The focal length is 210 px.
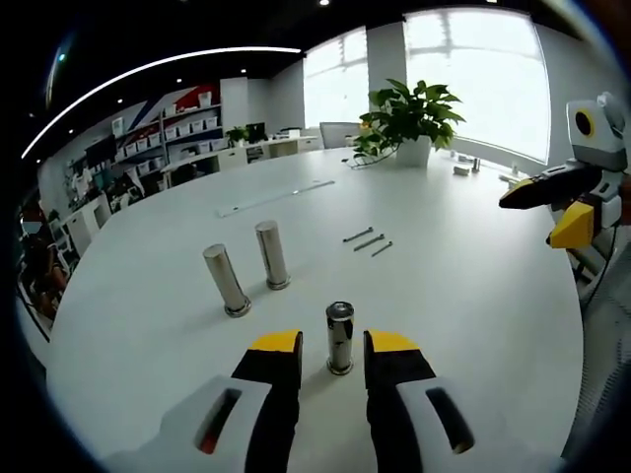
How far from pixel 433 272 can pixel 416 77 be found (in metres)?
2.79

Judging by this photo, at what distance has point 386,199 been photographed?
1.313ft

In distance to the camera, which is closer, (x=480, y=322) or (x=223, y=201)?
(x=480, y=322)

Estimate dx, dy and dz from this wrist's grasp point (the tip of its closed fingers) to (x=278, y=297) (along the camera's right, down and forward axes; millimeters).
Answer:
(-50, -5, 73)

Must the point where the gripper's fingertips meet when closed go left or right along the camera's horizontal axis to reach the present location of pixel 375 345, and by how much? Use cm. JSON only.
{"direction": "right", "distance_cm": 1.9}

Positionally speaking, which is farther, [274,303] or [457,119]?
[457,119]

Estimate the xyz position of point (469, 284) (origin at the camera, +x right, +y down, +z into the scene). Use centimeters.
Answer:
(15.3, 4.8, 18.4)

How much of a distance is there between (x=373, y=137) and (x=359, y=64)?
9.910 ft

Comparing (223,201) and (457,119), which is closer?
(223,201)

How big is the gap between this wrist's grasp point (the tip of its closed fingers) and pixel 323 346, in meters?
0.03

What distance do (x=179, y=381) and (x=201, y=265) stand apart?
0.16m

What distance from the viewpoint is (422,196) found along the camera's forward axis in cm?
41.8

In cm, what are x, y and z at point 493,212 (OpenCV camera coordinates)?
(36.3, -6.1, 35.0)

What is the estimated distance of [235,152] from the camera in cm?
252.3

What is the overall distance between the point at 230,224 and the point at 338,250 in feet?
0.66

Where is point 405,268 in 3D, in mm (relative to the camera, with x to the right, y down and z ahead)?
(85, 31, 216)

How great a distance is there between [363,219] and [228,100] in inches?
222.85

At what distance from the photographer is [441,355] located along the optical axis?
12.3 cm

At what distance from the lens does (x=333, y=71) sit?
2870 mm

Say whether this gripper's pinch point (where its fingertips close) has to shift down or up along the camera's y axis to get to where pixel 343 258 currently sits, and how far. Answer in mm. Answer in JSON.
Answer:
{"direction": "up", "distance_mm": 37}

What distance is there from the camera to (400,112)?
0.61m

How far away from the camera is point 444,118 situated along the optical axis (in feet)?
1.83

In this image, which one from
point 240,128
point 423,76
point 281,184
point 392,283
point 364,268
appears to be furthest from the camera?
point 240,128

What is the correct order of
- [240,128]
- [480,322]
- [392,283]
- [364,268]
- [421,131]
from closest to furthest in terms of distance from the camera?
[480,322] < [392,283] < [364,268] < [421,131] < [240,128]

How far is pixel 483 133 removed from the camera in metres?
1.55

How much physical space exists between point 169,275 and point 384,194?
41.7 centimetres

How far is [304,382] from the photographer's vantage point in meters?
0.12
